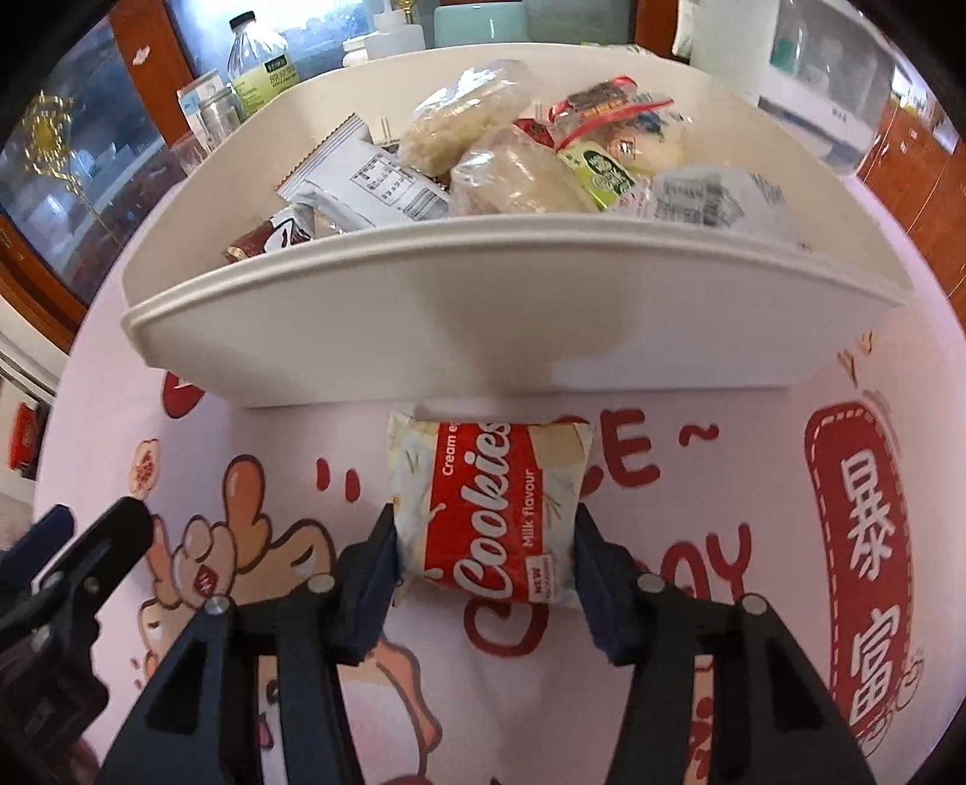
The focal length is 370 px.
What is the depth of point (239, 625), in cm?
6.2
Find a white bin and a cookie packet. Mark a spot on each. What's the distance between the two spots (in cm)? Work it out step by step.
White bin: pixel (501, 304), depth ≈ 8.8 cm
Cookie packet: pixel (484, 497), depth ≈ 10.9 cm
Gap across the image ≈ 5.2 cm
Depth gap = 10.9 - 8.8 = 2.1 cm
Straight-line distance = sqrt(gap across the image^2 + depth gap^2) = sqrt(5.2^2 + 2.1^2) = 5.6 cm
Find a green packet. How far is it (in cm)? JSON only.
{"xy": [602, 176], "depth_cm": 16.6}
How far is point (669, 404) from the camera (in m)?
0.141
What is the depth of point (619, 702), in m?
0.098
